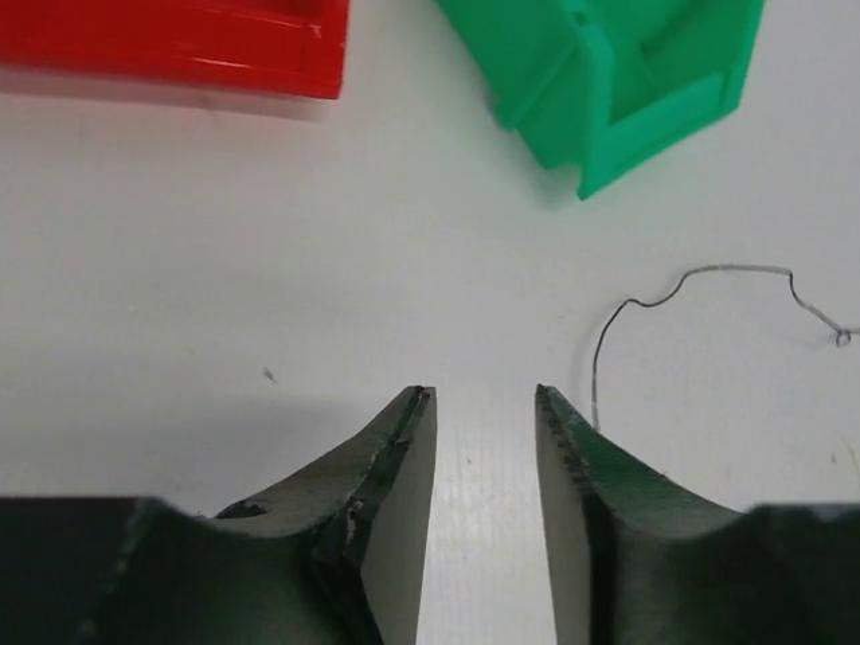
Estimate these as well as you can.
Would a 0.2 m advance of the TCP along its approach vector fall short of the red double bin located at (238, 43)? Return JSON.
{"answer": false}
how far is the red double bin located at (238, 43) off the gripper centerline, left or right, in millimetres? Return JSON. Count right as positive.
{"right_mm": -92}
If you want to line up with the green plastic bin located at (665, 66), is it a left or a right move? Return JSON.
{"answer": "right"}
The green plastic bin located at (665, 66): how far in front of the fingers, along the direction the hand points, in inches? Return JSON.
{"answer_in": 9.4}
